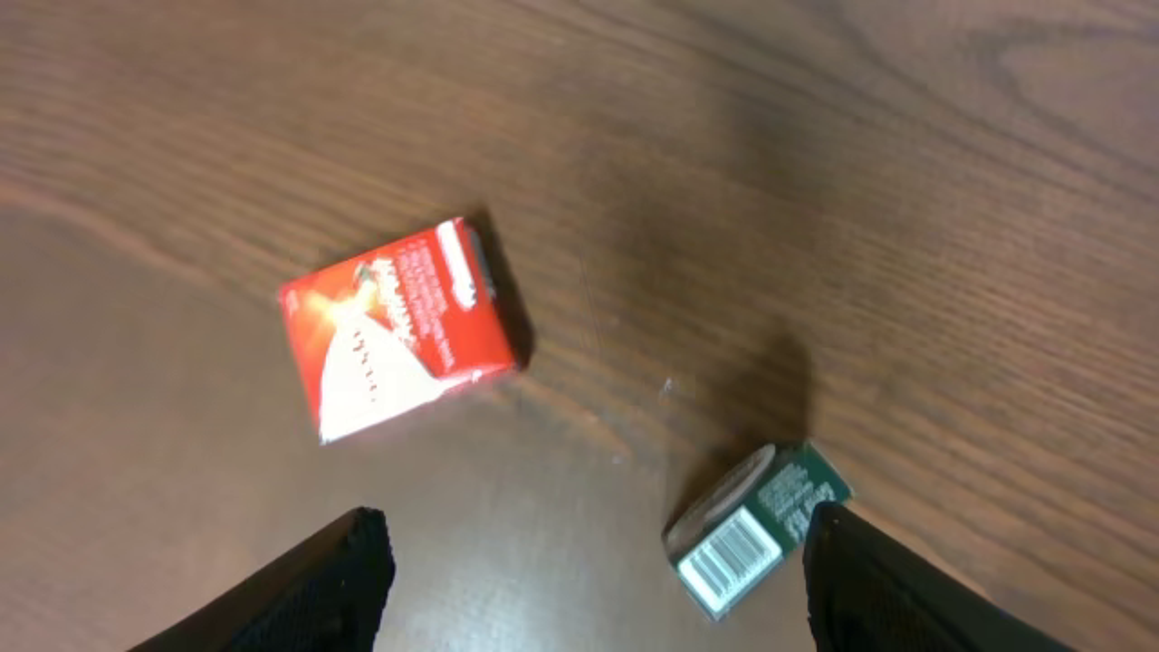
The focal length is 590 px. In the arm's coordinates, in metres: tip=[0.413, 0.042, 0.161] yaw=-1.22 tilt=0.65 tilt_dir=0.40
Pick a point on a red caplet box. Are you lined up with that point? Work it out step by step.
Red caplet box: at (392, 317)
Going straight down, the gripper lands at: (592, 478)
Offset right in the picture ≈ -0.085 m
Offset up in the picture ≈ 0.066 m
Picture right, in the arm's axes = (cos(yaw), sin(yaw)) = (cos(-1.22), sin(-1.22)) = (0.344, -0.939)
Picture up, in the arm's axes = (-sin(yaw), cos(yaw)) = (0.939, 0.344)
Move = offset right × picture right + offset up × picture up = -0.085 × (0.344, -0.939) + 0.066 × (0.939, 0.344) = (0.033, 0.103) m
Target = tip + move = (0.413, 0.042) + (0.033, 0.103) = (0.446, 0.145) m
Distance to move = √(0.033² + 0.103²) = 0.108 m
Lined up (within 0.02 m)? 0.108 ≥ 0.02, so no
